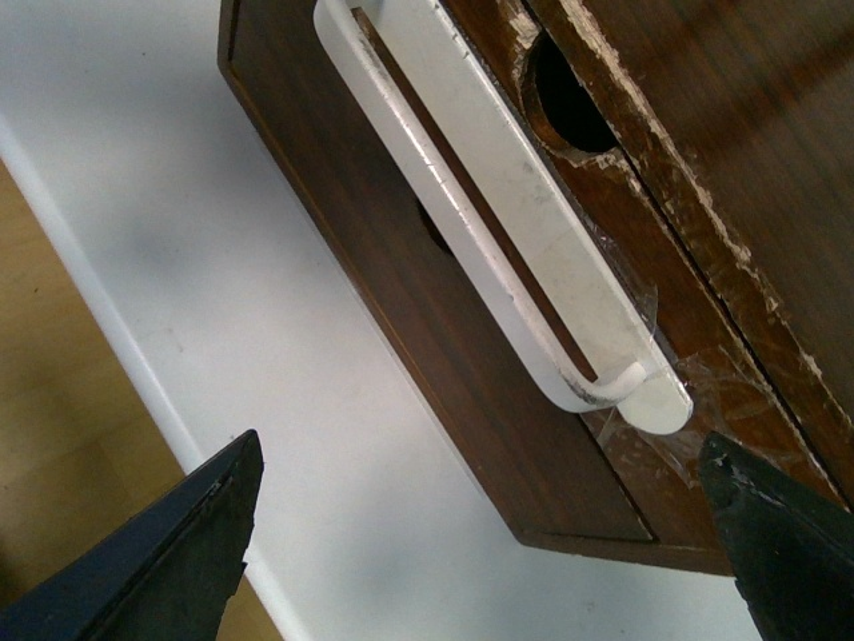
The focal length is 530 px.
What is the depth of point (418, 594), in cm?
29.1
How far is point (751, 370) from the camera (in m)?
0.153
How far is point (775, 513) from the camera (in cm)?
8.1
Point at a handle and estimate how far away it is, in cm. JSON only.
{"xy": [635, 381], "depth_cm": 17.3}
